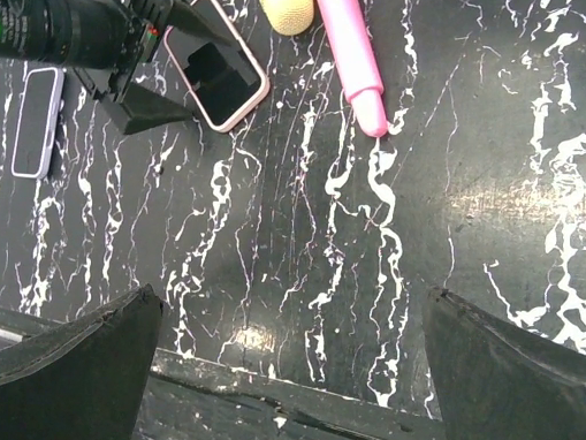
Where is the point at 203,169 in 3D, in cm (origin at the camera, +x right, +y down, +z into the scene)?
(-9.4, -5.2, 47.6)

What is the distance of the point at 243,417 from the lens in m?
0.423

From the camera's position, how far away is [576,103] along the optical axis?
316mm

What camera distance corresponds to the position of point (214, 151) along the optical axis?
1.546 feet

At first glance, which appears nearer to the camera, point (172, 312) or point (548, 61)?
point (548, 61)

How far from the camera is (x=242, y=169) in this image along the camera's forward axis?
1.480ft

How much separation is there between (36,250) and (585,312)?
0.625m

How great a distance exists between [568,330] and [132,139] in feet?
1.554

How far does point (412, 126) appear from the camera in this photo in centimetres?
37.2

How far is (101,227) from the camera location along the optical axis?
0.544 metres

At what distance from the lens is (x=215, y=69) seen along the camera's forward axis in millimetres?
467

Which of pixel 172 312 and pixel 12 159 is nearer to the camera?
pixel 172 312

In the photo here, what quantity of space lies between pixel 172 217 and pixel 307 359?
8.45 inches

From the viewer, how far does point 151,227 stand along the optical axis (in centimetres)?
50.4

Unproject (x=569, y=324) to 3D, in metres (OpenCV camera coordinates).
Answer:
(0.188, 0.071, 0.302)

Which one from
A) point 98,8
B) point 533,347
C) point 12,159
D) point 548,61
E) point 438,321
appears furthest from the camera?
point 12,159

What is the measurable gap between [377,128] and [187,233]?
0.751 ft

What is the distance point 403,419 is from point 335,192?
19.4 centimetres

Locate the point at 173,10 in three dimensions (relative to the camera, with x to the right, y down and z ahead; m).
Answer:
(-0.097, -0.169, 0.369)

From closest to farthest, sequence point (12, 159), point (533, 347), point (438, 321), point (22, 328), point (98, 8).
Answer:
1. point (533, 347)
2. point (438, 321)
3. point (98, 8)
4. point (22, 328)
5. point (12, 159)

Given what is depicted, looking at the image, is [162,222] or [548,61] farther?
[162,222]

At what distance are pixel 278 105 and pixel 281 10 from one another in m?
0.083

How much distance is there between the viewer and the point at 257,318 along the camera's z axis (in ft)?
1.387
